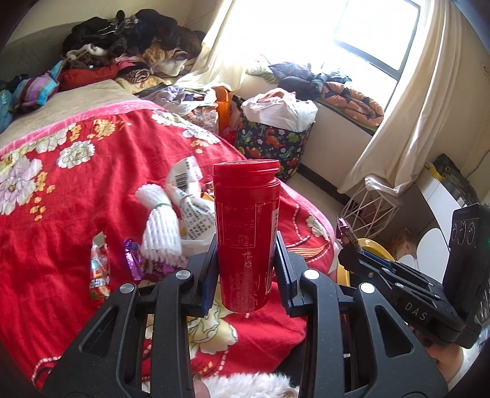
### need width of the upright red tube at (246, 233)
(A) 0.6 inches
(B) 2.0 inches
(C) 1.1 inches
C

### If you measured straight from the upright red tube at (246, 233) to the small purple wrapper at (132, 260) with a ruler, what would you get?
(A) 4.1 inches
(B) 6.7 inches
B

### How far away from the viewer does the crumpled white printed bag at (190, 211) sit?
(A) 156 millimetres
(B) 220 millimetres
B

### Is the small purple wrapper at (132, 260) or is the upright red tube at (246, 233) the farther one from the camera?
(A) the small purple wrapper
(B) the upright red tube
A

